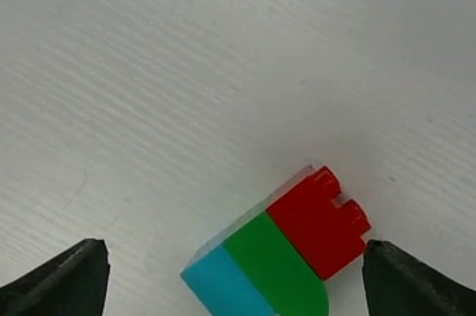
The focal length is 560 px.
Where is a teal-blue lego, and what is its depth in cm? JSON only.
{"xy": [213, 275], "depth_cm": 19.2}
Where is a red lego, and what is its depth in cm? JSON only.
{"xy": [326, 229], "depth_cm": 18.7}
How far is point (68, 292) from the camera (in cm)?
11.7
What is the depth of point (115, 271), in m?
0.23
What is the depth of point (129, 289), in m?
0.23
